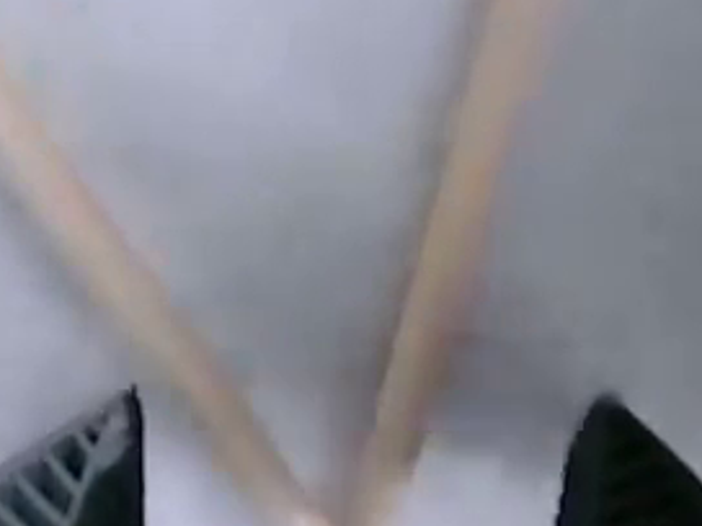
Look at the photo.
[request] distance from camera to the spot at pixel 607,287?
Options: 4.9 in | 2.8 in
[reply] 4.9 in
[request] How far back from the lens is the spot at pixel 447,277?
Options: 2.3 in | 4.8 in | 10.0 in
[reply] 4.8 in
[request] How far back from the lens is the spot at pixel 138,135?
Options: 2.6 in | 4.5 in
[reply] 4.5 in
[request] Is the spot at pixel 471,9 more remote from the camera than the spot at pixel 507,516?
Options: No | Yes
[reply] No
